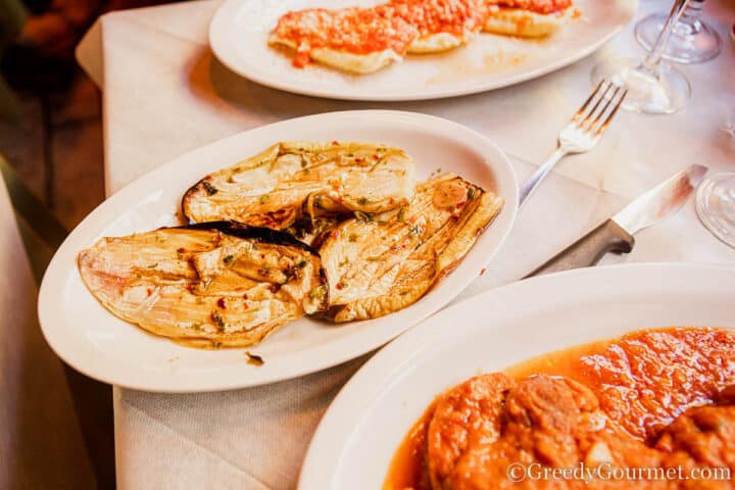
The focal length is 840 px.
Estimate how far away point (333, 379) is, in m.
0.465
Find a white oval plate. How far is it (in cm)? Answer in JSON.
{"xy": [296, 340], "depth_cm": 46.0}
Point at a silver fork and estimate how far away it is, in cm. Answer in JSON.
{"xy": [580, 132], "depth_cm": 60.4}
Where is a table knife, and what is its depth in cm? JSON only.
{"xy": [627, 223], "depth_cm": 53.2}
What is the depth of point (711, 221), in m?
0.553
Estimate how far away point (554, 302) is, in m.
0.465
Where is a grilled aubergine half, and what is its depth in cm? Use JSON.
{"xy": [207, 281], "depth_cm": 46.4}
